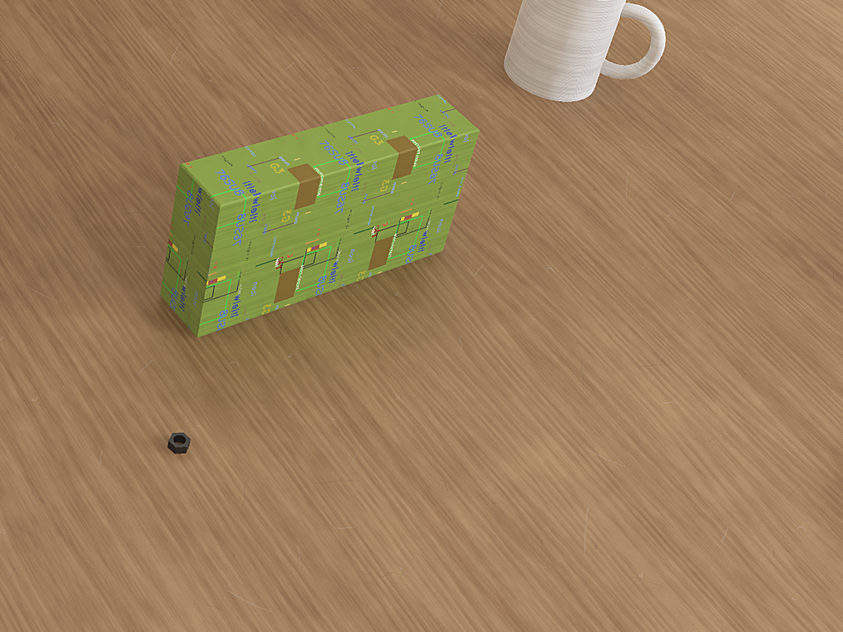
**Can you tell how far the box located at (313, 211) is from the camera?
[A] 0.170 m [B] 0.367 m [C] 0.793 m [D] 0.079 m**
C

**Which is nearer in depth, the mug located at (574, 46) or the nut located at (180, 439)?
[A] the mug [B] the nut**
B

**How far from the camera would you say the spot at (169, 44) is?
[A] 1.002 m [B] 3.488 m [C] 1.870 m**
A

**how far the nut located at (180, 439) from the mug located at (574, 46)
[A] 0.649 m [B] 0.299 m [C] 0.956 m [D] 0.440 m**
D

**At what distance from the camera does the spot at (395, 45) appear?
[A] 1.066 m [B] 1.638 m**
A

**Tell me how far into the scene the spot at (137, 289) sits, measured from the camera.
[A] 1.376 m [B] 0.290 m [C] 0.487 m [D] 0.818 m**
D

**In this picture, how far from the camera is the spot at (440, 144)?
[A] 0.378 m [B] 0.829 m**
B

